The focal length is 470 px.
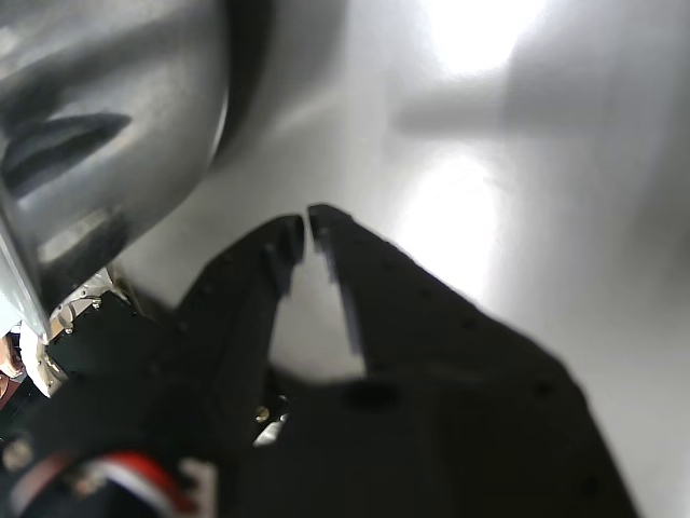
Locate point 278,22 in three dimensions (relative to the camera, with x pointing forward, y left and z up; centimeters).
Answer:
(12.4, 1.7, 7.2)

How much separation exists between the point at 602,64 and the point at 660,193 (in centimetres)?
3.6

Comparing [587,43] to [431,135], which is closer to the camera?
[587,43]

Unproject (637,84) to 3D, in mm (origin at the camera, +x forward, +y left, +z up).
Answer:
(80, -70, 41)

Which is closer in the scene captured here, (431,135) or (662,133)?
(662,133)

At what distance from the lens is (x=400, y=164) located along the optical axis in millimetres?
135

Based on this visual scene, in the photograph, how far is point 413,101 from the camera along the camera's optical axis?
119 mm

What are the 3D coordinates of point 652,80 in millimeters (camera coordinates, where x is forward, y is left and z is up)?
(77, -73, 42)

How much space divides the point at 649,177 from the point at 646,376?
0.074 m

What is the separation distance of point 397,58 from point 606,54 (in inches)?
2.21

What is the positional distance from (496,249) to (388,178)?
0.130 feet

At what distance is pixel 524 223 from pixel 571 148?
0.095ft

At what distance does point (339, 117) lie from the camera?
13.6cm

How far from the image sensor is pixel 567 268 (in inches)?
4.81

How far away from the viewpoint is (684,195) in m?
0.087

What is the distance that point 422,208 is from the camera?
0.141 metres

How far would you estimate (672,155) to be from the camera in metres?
0.084

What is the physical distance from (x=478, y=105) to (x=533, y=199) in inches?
1.17

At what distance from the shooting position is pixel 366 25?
0.111 metres

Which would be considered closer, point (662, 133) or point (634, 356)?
point (662, 133)

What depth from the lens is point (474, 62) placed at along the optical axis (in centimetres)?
10.2
